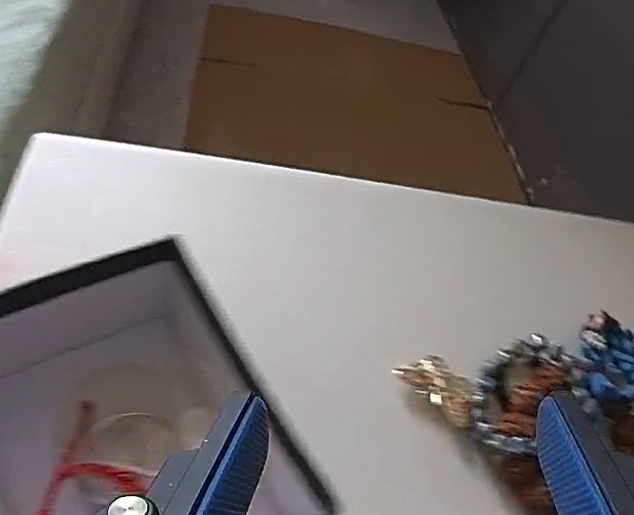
Q1. Find the distance between the spot at pixel (x=163, y=285) and the camera. I need it in inches.
A1. 8.5

Q2. Measure the spot at pixel (x=405, y=472) to the spot at pixel (x=188, y=336), straight line. I need it in inches.
A2. 4.3

Q3. How much further from the camera does the spot at pixel (x=367, y=163) appear to be than the spot at pixel (x=506, y=235)? I need it in inches.
A3. 26.5

Q4. In this image, which is closer: the spot at pixel (x=263, y=189) or the spot at pixel (x=405, y=472)?
A4. spot at pixel (x=405, y=472)

Q5. Ranking the spot at pixel (x=188, y=336) and the spot at pixel (x=185, y=63) by distance from the camera, which comes out farther?
A5. spot at pixel (x=185, y=63)

Q6. Not the pixel distance, the real one: how far is the spot at pixel (x=367, y=163) from the spot at pixel (x=506, y=235)? I need it in inches.
A6. 27.3

